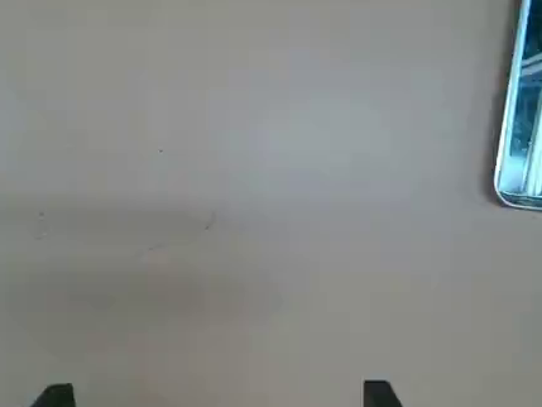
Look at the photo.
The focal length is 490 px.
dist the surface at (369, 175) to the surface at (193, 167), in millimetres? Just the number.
201

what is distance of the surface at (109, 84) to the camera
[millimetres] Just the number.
546

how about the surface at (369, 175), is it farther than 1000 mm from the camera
No.

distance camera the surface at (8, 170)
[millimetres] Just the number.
546

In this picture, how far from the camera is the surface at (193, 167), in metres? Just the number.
0.556

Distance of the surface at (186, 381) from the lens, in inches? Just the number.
22.4

